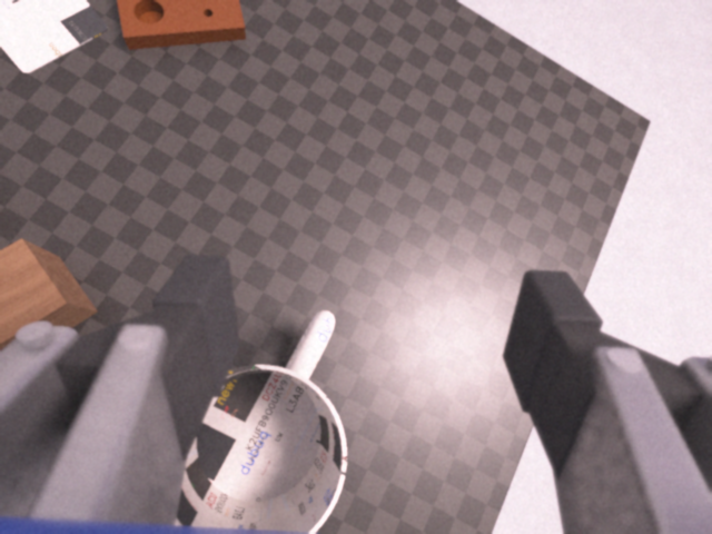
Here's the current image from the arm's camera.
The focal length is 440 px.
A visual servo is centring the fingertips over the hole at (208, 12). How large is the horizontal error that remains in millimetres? 205 mm
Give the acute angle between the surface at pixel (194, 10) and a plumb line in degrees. 90°
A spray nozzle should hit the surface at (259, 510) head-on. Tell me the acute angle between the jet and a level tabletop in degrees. 5°
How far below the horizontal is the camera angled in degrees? 74°
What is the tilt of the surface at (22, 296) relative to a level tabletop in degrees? 0°
